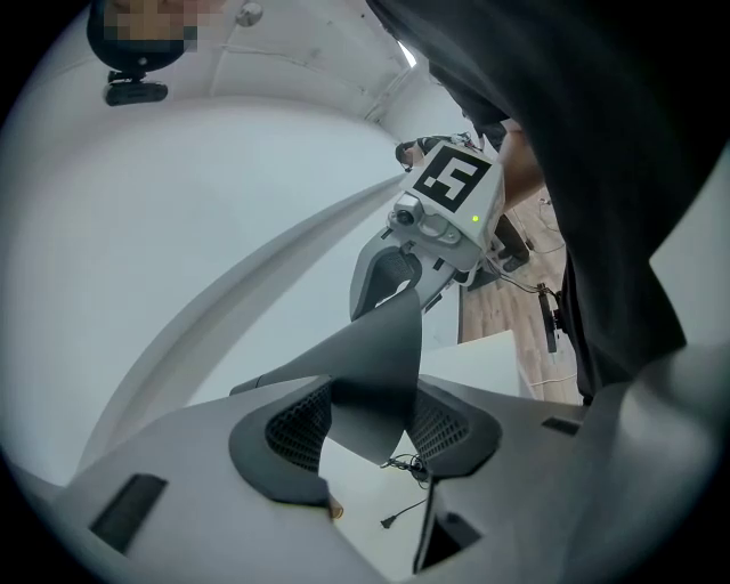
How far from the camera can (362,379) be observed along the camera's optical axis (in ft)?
0.308

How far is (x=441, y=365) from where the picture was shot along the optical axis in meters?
0.531

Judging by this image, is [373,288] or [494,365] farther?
[494,365]

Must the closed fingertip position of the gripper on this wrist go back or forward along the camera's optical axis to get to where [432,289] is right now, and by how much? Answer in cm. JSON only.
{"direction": "forward", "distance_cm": 4.1}

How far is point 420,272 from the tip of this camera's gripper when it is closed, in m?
0.099

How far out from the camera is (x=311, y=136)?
1.086m

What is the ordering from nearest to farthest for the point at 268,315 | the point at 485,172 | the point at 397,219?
the point at 485,172 → the point at 397,219 → the point at 268,315

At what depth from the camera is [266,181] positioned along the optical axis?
66.1 cm

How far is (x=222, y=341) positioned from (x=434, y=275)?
0.670 metres

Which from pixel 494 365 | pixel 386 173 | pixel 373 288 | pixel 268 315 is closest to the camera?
pixel 373 288

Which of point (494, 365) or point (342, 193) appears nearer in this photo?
point (494, 365)

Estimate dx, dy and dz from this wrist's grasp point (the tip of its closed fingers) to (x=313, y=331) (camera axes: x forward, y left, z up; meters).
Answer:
(0.588, 0.232, -0.116)

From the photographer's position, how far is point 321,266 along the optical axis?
85.5cm

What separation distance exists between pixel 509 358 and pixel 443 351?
0.236 metres

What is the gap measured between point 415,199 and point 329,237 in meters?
0.898

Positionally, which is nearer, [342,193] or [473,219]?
[473,219]

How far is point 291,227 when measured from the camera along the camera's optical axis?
25.58 inches

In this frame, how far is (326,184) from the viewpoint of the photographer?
2.993ft

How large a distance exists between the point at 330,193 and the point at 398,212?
3.006 feet

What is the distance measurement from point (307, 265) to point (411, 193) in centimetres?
74.4

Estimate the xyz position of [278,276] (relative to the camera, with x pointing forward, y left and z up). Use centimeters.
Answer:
(70.1, 37.9, 6.4)

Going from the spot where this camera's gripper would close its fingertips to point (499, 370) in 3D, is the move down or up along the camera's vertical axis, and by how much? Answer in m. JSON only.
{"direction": "down", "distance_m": 0.155}

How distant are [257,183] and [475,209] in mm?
881

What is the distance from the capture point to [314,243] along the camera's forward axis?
0.888 metres

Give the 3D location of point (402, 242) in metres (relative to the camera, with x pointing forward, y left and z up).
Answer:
(0.174, -0.037, 0.051)

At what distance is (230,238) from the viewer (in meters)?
0.482

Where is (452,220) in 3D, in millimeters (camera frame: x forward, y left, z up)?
(122, -68, 56)
